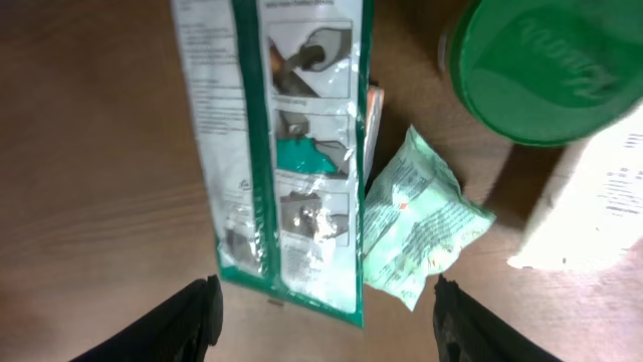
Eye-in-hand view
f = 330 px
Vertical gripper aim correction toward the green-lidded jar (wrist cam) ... up
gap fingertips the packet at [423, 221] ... 132 millimetres
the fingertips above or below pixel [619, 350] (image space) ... above
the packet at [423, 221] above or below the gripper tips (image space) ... above
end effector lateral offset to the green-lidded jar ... right by 79 millimetres
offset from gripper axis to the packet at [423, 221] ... right by 66 millimetres and down by 40 millimetres
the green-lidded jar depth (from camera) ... 112 millimetres
